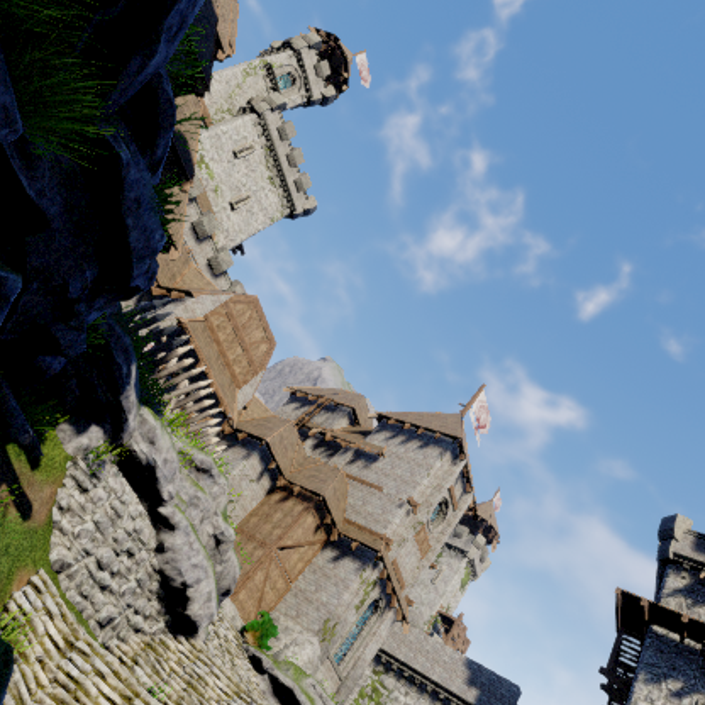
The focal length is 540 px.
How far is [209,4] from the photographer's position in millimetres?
18093

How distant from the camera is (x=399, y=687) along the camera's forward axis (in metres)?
39.6

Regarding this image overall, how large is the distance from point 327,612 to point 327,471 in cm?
786

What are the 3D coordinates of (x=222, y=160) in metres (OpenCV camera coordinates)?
(-11.26, -17.00, 48.13)

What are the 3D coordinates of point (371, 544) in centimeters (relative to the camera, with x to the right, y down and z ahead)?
(114, 1033, 2958)

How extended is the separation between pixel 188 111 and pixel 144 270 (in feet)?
50.0

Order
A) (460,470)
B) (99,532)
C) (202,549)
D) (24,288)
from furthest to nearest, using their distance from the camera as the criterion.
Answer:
(460,470) → (202,549) → (99,532) → (24,288)

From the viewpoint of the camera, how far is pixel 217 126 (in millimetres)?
47979

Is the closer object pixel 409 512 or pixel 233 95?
pixel 409 512

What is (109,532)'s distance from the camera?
14.5 meters

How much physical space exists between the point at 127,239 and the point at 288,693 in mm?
22808

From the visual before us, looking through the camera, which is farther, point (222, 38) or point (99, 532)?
point (222, 38)

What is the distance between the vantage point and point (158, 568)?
1638cm

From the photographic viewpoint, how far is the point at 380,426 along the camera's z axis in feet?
125

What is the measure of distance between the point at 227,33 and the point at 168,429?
59.9 feet

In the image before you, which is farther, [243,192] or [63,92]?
[243,192]

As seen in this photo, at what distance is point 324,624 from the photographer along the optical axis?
27064 mm

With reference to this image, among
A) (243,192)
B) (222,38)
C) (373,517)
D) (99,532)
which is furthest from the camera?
(243,192)

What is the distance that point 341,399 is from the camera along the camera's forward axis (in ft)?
137

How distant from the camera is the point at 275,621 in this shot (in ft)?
90.4

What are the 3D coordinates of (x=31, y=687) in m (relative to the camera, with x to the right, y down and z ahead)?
(-5.74, 6.01, 10.40)

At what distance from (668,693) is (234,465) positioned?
84.2ft

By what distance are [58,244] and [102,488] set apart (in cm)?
877
